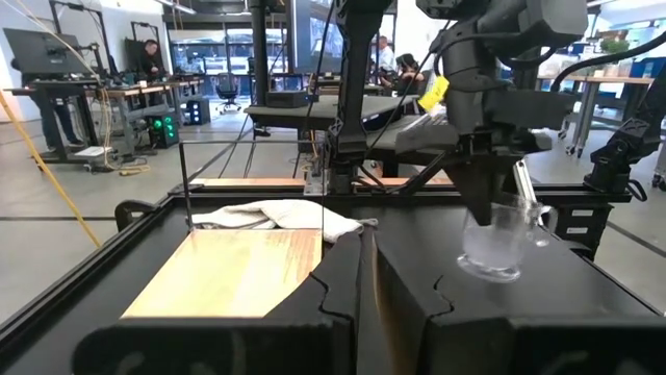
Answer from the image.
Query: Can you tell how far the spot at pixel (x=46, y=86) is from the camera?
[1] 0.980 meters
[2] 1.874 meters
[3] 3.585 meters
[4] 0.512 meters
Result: 3
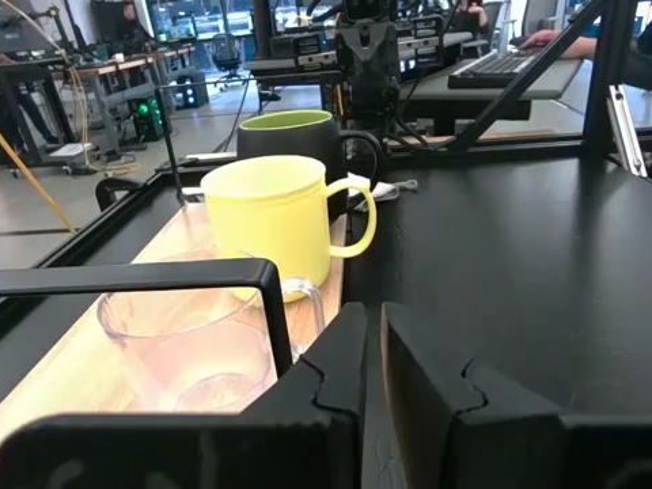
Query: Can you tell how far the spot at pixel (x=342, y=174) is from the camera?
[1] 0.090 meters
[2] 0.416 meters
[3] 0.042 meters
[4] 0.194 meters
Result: 2
